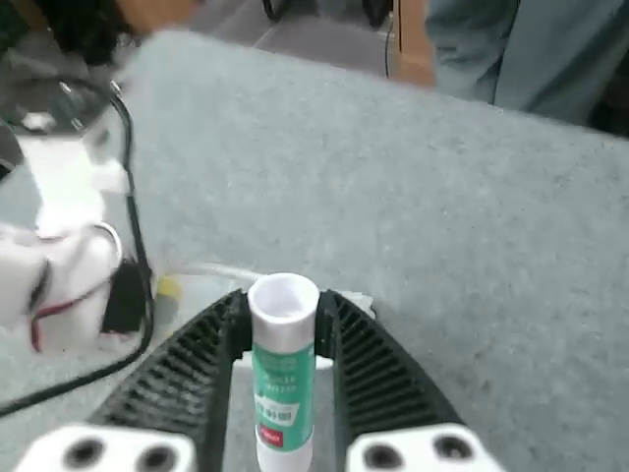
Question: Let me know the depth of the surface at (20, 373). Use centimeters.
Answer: around 44.0 centimeters

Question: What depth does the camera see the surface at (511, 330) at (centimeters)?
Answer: around 36.3 centimeters

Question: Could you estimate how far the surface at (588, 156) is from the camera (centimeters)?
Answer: around 42.9 centimeters

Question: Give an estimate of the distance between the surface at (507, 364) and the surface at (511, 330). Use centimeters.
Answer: around 2.8 centimeters

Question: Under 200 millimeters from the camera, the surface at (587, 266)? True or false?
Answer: false

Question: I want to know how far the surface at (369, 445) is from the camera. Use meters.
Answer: around 0.074 meters

